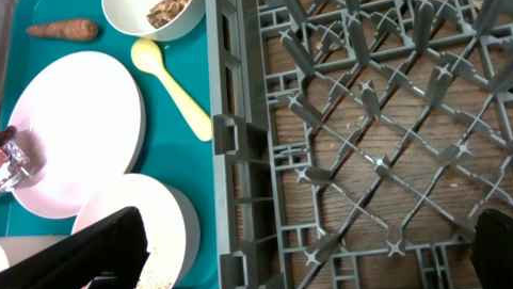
the dish rack @ <350, 122> lateral displacement from the jaws: 3.9 centimeters to the right
the carrot @ <78, 30> side-to-side offset from the jaws: 27.7 centimeters to the left
gripper advance to level with the carrot @ <78, 30>: 33.4 centimeters
forward TCP travel left to the dish rack @ <350, 122>: 22.0 centimeters
